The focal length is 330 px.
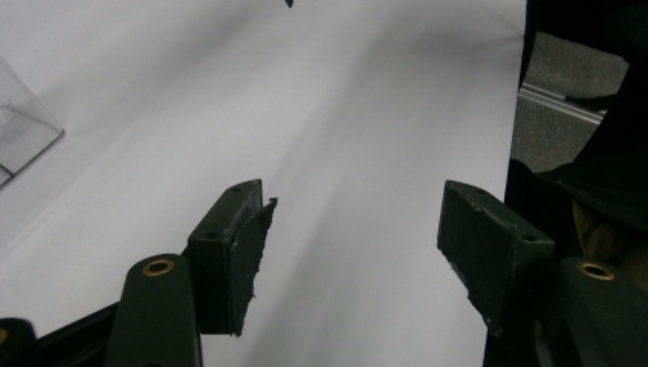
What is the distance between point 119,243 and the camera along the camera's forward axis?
0.649ft

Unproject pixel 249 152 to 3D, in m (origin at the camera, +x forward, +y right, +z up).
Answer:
(0.241, -0.054, 0.023)

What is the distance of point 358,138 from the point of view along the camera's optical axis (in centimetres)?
25.7

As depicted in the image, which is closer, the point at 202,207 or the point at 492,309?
the point at 492,309

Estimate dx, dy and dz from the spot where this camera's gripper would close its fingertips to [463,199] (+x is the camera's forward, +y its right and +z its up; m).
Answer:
(-0.023, 0.029, 0.003)

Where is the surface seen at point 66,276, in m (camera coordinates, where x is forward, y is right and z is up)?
(0.185, -0.145, -0.052)

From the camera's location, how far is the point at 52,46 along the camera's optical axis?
27.9 cm

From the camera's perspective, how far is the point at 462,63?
31.8 centimetres

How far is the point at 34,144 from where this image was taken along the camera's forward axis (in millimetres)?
217

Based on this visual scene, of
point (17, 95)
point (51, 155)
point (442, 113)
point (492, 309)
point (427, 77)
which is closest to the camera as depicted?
point (492, 309)

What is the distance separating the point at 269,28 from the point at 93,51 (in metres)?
0.15

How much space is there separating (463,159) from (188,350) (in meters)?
0.25

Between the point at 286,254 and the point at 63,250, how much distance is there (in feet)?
0.43

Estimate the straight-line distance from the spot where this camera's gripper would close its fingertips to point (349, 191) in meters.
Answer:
0.12

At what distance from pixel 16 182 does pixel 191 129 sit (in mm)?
113

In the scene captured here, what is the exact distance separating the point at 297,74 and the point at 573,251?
311mm

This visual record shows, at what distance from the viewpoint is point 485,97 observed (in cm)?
29.6

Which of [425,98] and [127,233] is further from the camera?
[425,98]

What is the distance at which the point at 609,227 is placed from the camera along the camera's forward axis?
0.32m

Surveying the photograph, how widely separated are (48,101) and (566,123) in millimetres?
1533

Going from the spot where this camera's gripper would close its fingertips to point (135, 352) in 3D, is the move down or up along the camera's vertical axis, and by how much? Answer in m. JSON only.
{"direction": "down", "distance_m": 0.017}

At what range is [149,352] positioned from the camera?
0.154ft

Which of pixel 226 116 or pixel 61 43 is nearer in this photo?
pixel 226 116

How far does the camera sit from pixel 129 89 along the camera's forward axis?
0.858ft

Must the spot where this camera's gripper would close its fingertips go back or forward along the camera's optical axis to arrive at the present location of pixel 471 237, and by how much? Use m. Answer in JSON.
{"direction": "back", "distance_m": 0.027}

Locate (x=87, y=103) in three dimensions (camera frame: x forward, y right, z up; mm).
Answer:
(251, -180, 61)

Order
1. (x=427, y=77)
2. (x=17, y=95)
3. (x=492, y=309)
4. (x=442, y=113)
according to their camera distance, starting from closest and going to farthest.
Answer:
1. (x=492, y=309)
2. (x=17, y=95)
3. (x=442, y=113)
4. (x=427, y=77)
